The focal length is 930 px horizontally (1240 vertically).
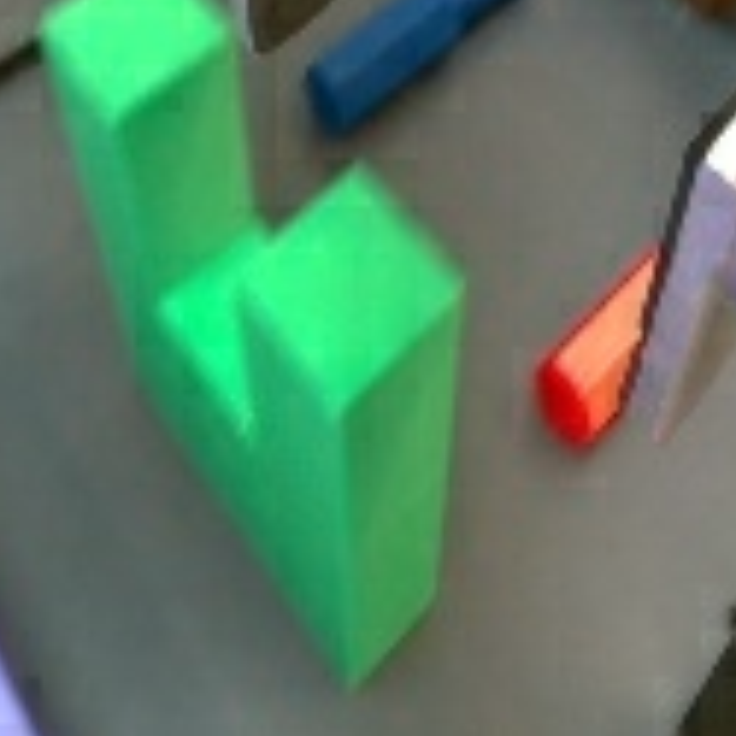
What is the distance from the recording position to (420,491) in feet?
0.65

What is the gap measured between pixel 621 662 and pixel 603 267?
10.0 cm

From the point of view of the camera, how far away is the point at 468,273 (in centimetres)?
29.5

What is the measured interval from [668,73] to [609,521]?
0.14 metres

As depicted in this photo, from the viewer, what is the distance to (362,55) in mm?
309

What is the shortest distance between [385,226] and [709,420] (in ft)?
0.47

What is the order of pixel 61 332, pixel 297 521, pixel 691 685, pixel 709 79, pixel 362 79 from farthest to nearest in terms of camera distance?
pixel 709 79, pixel 362 79, pixel 61 332, pixel 691 685, pixel 297 521

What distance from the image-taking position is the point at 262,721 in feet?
0.76

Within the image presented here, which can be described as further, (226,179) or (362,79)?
(362,79)

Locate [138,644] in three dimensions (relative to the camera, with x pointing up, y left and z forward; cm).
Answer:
(-5.4, 5.9, 24.2)

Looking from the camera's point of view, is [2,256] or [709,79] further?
[709,79]

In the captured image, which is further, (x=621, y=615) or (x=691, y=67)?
(x=691, y=67)

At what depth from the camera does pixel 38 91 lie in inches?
13.08

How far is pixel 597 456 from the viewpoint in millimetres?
265

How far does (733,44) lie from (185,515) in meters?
0.24

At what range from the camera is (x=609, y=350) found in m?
0.26

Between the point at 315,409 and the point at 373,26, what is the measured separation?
0.18 metres

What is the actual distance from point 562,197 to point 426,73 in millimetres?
63

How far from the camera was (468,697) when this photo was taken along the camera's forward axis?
0.770ft

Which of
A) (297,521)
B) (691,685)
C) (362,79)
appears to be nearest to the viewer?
(297,521)

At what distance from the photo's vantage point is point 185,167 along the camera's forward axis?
0.21m

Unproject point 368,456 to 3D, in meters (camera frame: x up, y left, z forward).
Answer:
(-0.012, 0.000, 0.172)

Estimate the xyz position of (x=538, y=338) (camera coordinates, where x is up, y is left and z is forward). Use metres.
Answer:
(0.007, -0.053, 0.284)
